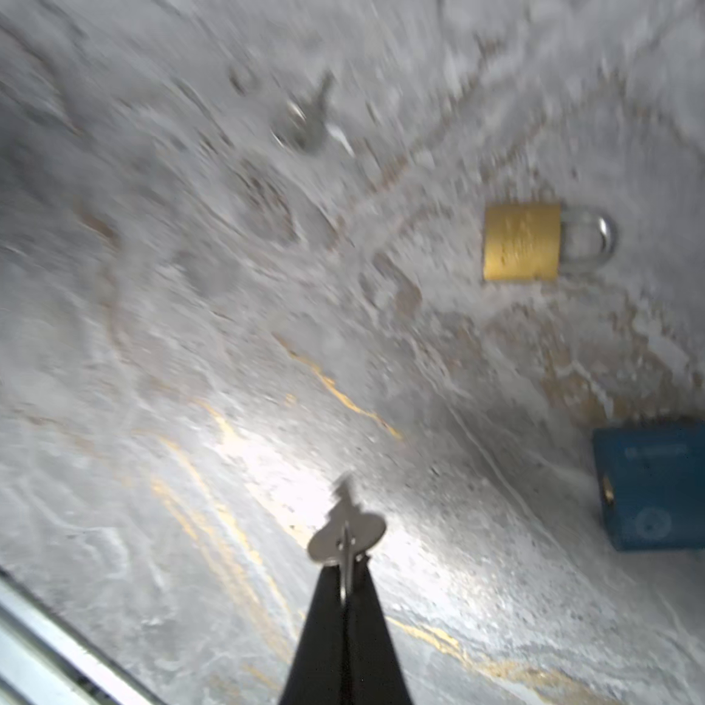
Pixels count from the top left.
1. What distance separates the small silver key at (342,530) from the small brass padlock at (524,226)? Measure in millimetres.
122
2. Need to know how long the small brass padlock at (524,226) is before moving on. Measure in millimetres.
47
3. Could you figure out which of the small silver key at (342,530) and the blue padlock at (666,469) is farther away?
small silver key
